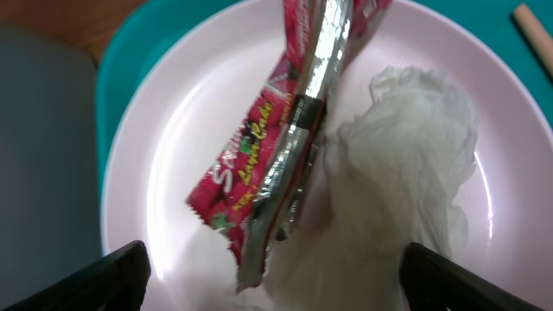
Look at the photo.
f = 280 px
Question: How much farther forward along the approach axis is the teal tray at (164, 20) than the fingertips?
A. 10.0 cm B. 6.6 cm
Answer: A. 10.0 cm

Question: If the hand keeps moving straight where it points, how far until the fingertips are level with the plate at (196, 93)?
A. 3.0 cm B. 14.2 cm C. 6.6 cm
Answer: C. 6.6 cm

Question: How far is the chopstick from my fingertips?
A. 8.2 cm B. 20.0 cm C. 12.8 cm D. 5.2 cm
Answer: C. 12.8 cm

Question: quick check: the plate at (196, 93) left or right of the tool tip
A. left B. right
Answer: A. left

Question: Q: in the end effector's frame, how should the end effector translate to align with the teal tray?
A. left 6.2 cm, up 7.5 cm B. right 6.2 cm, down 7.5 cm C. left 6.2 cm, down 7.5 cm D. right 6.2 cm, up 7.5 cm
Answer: A. left 6.2 cm, up 7.5 cm

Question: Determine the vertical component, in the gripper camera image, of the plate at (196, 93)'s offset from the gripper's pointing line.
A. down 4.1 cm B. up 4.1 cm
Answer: B. up 4.1 cm

